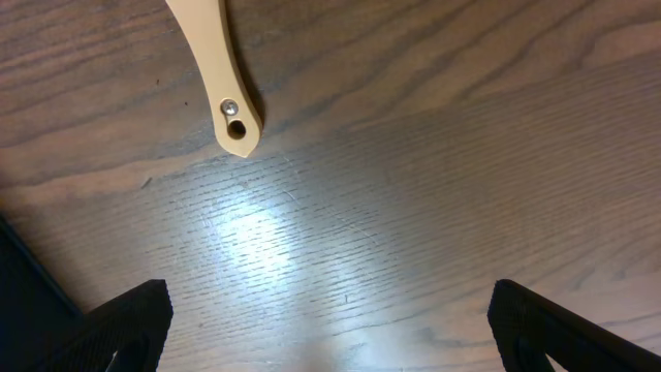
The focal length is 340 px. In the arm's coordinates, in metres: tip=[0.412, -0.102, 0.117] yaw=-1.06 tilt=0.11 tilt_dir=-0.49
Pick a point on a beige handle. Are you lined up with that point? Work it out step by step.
Beige handle: pixel (200, 16)
Going straight down, the gripper lands at: (310, 166)
Offset right in the picture ≈ -0.052 m
Offset up in the picture ≈ 0.084 m
Picture right, in the arm's axes = (cos(yaw), sin(yaw)) = (cos(-1.06), sin(-1.06)) = (0.489, -0.872)
Picture up, in the arm's axes = (-sin(yaw), cos(yaw)) = (0.872, 0.489)
Move = offset right × picture right + offset up × picture up = -0.052 × (0.489, -0.872) + 0.084 × (0.872, 0.489) = (0.048, 0.086) m
Goal = tip + move = (0.412, -0.102) + (0.048, 0.086) = (0.460, -0.016) m
Distance to move = √(0.048² + 0.086²) = 0.098 m
Lined up (within 0.02 m)? 0.098 ≥ 0.02, so no
